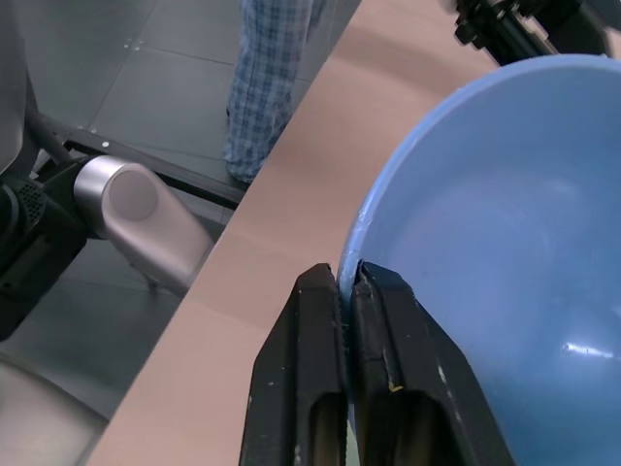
Query: Determine whether the blue bowl seen at x=485, y=244 or the spot at pixel x=356, y=109 is closer to the camera.
Result: the blue bowl seen at x=485, y=244
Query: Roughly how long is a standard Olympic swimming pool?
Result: 50 metres
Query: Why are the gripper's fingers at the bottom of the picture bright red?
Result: The gripper's fingers are actually black, not red.
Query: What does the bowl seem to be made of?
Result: Plastic
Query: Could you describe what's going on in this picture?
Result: A black gripper is at the rim of a blue bowl over a pale, beige-pink tabletop. Beyond the table edge there is a grey tiled floor, a person's leg in plaid trousers, and some grey and black equipment. Another dark mechanical part shows at the top right.
Query: What is the Euclidean distance between the blue bowl seen at x=485, y=244 and the spot at pixel x=356, y=109?
Result: about 9.9 inches
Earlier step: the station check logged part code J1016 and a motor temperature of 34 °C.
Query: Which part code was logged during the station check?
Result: The part code logged was J1016.
